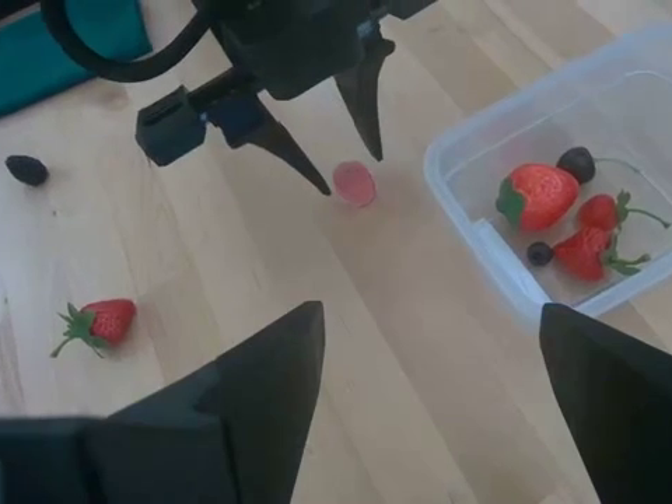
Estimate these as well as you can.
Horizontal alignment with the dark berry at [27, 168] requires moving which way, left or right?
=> left
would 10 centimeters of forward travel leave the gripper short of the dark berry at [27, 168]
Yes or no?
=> Yes.
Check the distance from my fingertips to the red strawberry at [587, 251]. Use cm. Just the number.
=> 20.4
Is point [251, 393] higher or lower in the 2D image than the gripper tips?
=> Lower.
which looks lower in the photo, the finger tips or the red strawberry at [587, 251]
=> The finger tips.
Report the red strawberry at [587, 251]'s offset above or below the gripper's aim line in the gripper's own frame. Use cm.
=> 4.3 down
